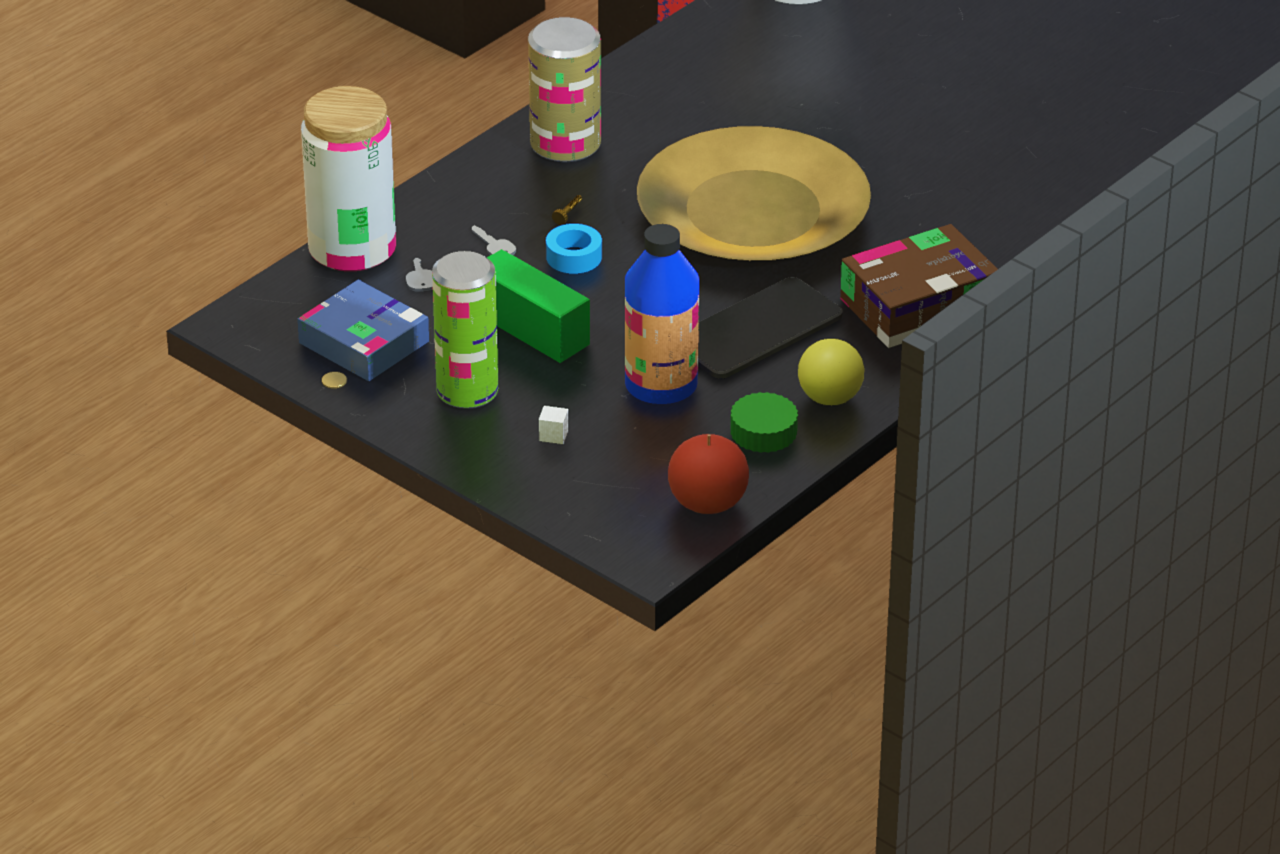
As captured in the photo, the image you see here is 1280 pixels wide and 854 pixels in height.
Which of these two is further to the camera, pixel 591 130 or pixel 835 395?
pixel 591 130

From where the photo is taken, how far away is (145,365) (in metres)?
4.96

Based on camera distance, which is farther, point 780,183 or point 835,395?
point 780,183

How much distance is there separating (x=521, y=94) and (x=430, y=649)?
113.4 cm

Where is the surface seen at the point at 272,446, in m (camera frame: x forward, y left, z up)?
(4.829, 0.441, -0.023)

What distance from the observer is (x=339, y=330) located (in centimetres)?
348.5

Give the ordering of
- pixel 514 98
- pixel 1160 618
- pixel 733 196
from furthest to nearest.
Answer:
1. pixel 514 98
2. pixel 733 196
3. pixel 1160 618

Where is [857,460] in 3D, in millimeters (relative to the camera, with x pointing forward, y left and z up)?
(3404, -184, -28)

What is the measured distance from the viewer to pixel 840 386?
134.41 inches

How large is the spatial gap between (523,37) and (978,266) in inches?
82.60

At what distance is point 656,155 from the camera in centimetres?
370.7

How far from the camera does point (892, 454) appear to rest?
481.9cm

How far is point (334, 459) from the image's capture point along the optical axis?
4810mm

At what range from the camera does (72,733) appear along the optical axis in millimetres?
4430

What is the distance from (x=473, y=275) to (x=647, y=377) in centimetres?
18.1

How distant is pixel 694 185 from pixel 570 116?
13.1cm

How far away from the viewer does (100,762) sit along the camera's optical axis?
439.3 centimetres

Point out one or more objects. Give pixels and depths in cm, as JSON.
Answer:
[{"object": "key", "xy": [494, 243], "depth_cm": 362.9}]
